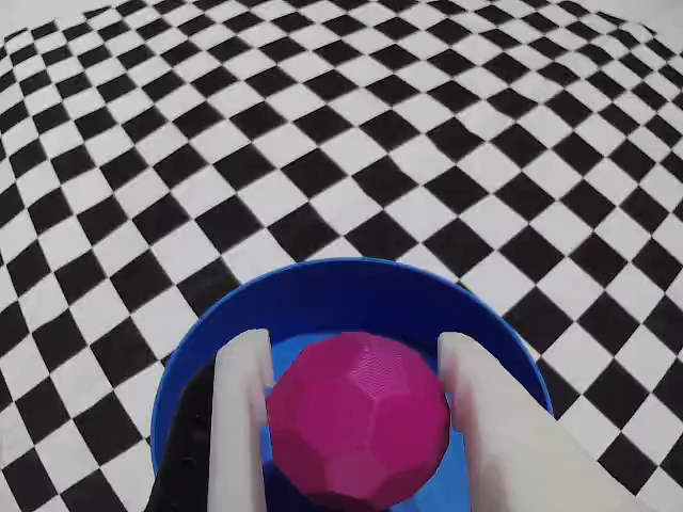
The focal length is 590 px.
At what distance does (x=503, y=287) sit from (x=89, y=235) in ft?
0.522

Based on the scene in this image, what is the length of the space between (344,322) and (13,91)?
23.6 centimetres

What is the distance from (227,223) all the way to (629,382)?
15.6 cm

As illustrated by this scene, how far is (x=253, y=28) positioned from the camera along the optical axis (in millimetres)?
287

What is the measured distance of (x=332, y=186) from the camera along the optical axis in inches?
8.82

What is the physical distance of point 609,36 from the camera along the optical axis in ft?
1.025

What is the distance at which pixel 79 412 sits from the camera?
0.164 metres

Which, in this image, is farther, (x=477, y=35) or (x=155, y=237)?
(x=477, y=35)

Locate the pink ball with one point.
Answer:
(358,416)

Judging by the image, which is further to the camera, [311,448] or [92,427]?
[92,427]

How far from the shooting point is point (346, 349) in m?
0.108

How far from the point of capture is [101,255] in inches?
7.84

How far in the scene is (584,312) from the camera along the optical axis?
20.0cm

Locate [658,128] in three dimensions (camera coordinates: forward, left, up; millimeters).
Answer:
(265, -142, 63)

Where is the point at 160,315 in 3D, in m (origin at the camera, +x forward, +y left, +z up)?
(0.187, 0.076, -0.022)

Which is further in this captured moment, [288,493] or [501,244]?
[501,244]

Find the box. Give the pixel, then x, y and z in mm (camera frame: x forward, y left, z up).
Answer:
(352,283), at (171, 9, -9)

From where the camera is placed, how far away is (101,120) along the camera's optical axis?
0.243 meters

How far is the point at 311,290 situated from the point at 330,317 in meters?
0.015
